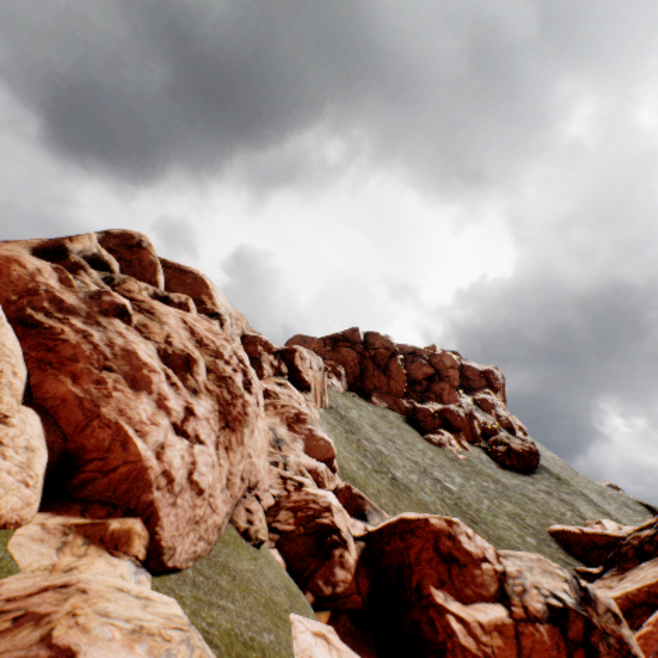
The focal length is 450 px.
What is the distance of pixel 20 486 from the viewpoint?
7447 mm

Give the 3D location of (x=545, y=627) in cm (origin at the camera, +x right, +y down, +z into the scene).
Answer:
(630, 876, 1252)

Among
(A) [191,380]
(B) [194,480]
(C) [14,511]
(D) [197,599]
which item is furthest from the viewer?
(A) [191,380]

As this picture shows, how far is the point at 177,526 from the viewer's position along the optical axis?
927cm

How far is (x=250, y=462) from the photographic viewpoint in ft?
41.9

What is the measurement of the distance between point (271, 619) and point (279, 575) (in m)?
2.04

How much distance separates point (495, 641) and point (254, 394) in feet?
31.2

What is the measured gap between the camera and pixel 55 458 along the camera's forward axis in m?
8.72

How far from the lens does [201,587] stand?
29.5 feet

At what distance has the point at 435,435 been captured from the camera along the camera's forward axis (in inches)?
2373

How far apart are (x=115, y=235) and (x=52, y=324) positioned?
653 centimetres

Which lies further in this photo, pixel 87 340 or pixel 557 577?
pixel 557 577

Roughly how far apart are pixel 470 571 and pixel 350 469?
2135 centimetres

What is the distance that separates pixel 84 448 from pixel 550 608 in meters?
13.8

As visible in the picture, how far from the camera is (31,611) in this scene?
4.73m

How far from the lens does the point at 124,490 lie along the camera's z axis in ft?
29.1

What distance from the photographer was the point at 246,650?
8331mm

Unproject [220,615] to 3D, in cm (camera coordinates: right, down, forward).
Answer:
(-219, 584, 868)

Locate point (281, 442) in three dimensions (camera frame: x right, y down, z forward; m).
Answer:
(-2.81, 6.81, 25.98)

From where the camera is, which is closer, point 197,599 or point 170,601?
point 170,601

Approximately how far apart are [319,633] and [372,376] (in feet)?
185

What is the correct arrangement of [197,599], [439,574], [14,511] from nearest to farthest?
[14,511]
[197,599]
[439,574]

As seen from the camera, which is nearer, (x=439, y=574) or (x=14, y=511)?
(x=14, y=511)
